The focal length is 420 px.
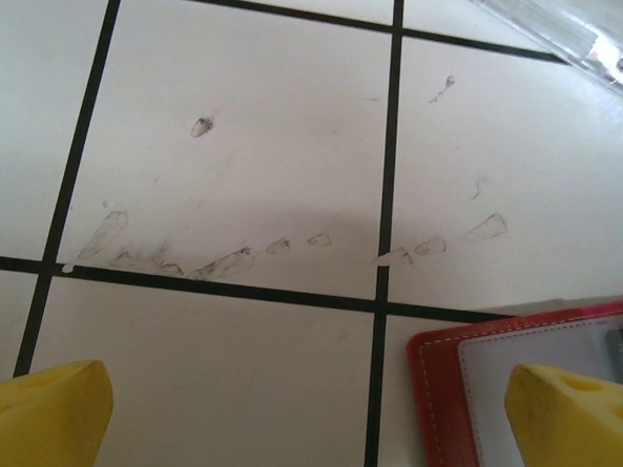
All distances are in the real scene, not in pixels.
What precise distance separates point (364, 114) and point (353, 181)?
2.4 centimetres

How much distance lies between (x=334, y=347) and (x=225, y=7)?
0.121 meters

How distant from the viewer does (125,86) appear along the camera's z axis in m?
0.134

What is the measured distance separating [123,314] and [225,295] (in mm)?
30

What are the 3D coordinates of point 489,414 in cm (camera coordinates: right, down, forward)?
(5.3, 5.4, 12.4)

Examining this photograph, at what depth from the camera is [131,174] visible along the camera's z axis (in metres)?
0.128

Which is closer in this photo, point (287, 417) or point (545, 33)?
point (287, 417)

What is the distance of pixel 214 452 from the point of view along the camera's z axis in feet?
0.373

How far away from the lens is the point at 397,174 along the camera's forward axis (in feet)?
0.455

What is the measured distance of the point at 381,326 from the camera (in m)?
0.127

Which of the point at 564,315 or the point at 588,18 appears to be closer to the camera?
the point at 564,315

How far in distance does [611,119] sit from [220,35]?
5.74 inches

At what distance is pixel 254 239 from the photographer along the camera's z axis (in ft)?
0.420

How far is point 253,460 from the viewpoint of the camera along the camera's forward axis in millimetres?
115

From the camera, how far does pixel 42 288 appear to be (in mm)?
117

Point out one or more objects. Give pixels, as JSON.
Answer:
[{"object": "clear plastic rack", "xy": [557, 20]}]

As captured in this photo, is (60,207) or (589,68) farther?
(589,68)

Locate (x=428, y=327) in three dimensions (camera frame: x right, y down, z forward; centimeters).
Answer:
(3.6, 2.9, 12.9)
